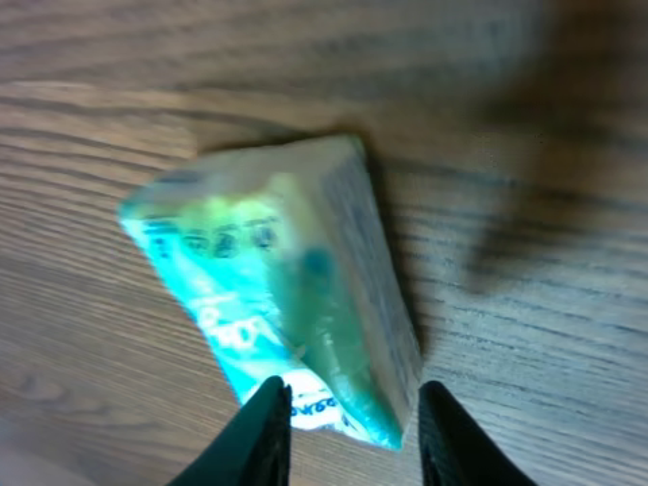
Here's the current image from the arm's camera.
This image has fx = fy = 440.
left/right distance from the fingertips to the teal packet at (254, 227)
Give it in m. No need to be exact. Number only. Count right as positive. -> -0.02
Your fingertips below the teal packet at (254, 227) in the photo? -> yes
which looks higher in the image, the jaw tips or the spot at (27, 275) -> the spot at (27, 275)
